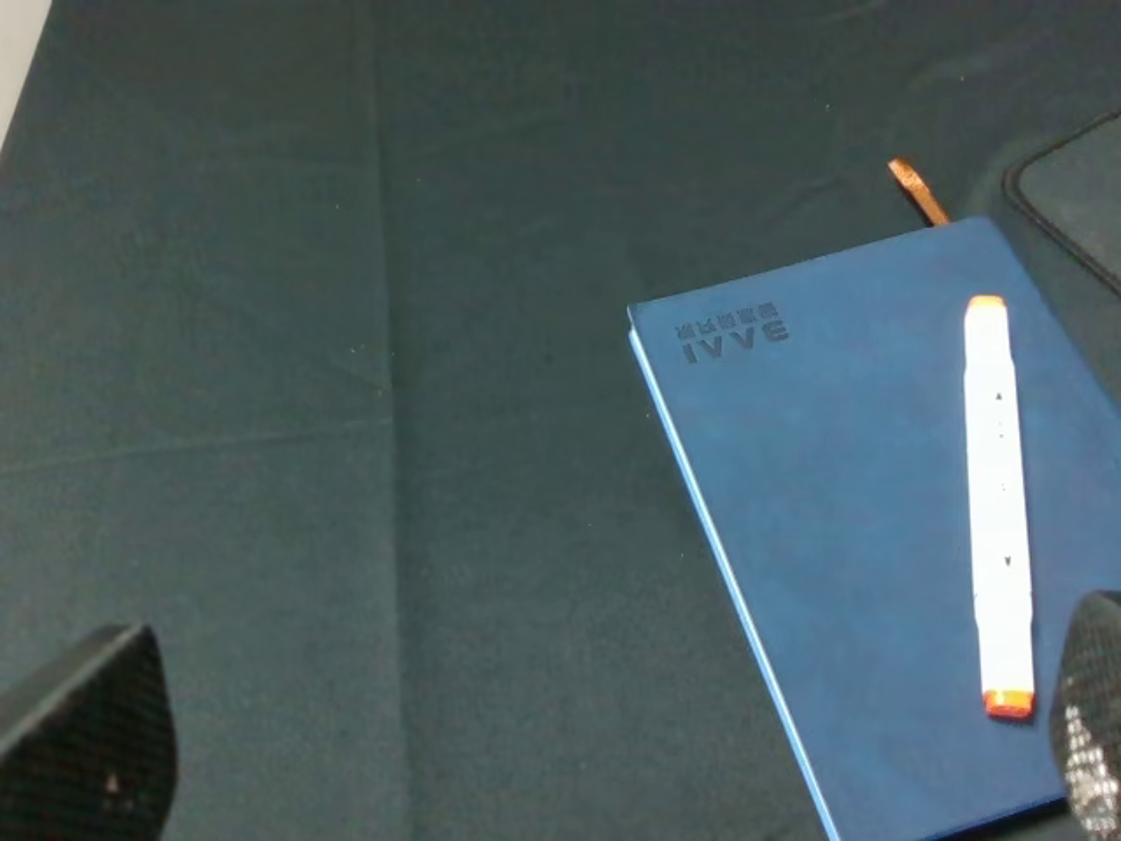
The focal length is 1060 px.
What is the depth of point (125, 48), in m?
0.598
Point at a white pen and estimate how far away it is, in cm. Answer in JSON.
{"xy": [1001, 507], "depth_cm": 37.7}
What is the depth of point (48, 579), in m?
0.409
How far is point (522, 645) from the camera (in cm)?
37.5
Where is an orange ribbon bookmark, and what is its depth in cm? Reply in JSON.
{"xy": [916, 188], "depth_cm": 48.0}
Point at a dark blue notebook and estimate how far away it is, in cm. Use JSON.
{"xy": [824, 489], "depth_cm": 38.8}
